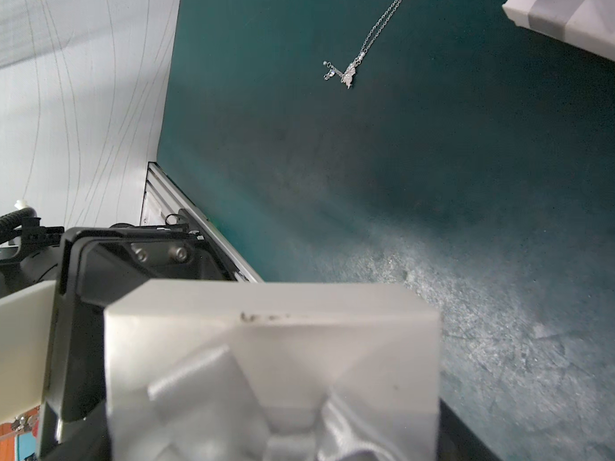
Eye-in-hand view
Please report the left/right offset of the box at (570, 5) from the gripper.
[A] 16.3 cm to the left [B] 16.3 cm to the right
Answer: B
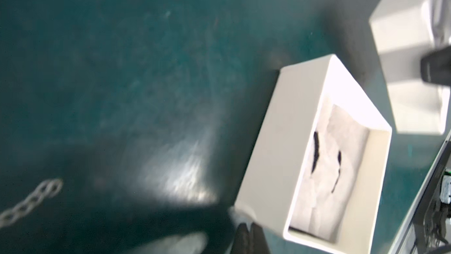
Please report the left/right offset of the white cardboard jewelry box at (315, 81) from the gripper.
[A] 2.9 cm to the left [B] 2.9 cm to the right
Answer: B
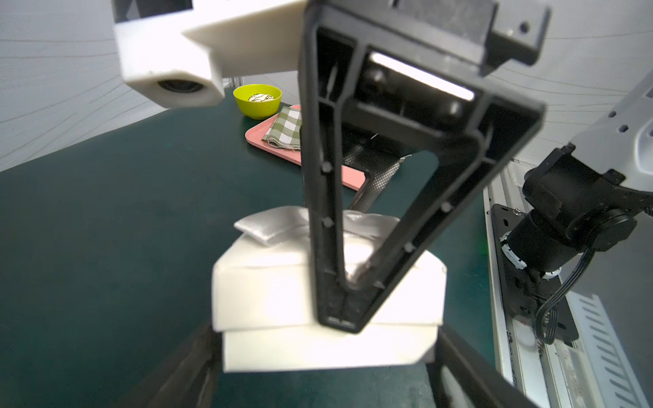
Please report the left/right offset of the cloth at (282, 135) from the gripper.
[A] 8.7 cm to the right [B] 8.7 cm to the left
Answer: B
